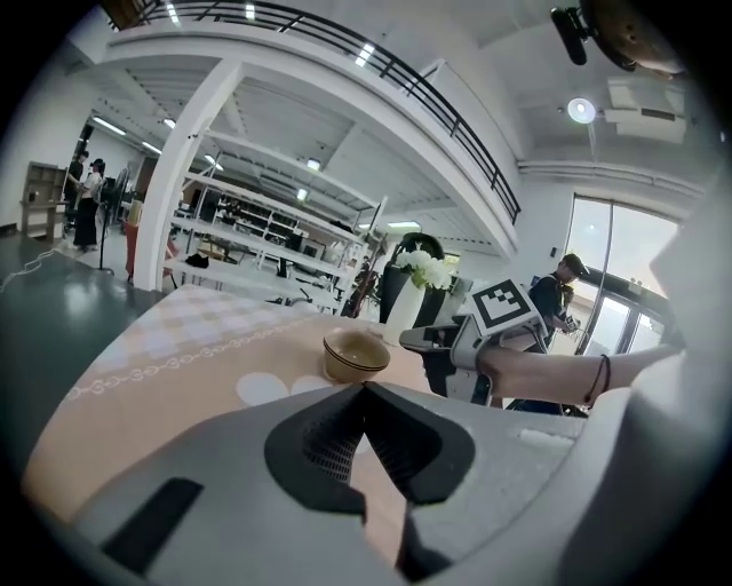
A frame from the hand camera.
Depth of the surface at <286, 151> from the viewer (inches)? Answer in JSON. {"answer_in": 107.1}
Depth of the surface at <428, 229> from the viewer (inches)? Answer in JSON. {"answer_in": 172.3}
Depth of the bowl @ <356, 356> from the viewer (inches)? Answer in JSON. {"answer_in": 13.0}
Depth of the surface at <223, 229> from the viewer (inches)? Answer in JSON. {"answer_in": 57.0}
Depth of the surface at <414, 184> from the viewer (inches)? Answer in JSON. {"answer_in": 104.8}
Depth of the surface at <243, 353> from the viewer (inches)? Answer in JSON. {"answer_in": 9.0}
